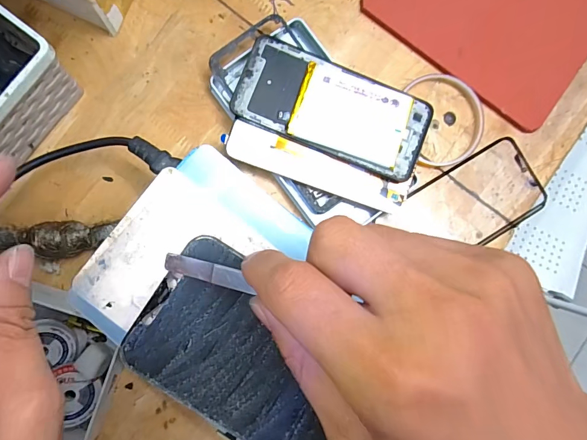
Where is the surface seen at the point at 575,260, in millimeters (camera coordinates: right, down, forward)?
(487, 70, 689)

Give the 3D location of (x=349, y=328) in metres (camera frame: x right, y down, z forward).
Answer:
(0.017, 0.033, 0.115)

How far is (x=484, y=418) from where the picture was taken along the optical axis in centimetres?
11.0

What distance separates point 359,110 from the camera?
0.316 m

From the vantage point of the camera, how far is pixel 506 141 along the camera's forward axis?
36.0cm

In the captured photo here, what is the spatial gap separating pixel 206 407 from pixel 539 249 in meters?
0.683

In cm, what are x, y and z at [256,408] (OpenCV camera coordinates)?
(-1.9, 9.4, 18.6)

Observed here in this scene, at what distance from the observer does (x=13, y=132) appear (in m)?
0.262

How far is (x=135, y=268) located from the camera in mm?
187

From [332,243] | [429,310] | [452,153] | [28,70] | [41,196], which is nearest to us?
[429,310]

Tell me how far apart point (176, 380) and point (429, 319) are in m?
0.128

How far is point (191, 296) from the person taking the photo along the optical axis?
18.4cm

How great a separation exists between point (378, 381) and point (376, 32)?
326 millimetres

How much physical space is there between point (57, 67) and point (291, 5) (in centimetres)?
20.2

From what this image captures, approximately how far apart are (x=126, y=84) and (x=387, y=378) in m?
0.315

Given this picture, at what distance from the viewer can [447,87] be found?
0.354m

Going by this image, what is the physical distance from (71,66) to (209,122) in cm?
12.5

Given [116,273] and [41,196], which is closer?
[116,273]

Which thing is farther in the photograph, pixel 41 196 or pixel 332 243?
pixel 41 196

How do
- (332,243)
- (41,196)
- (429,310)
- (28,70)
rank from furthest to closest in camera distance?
(41,196) > (28,70) > (332,243) > (429,310)

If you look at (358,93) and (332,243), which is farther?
(358,93)

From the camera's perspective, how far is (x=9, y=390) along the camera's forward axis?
125mm

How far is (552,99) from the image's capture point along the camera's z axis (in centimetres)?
36.4
